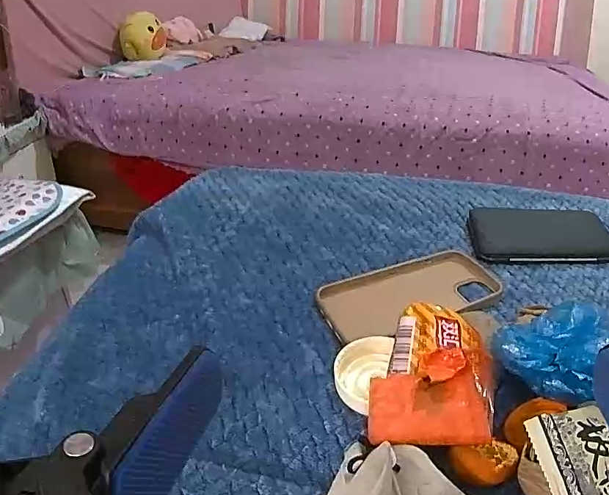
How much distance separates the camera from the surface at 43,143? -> Approx. 4.2 feet
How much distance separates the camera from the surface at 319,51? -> Approx. 6.7 feet
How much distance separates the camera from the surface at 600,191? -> Approx. 3.0 feet
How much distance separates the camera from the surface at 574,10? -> Approx. 6.7 feet
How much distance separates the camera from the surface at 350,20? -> Approx. 8.8 feet
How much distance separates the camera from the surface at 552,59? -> Approx. 7.1 feet
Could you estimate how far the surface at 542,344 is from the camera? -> Approx. 0.7 feet
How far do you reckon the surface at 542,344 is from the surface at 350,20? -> Approx. 9.5 feet
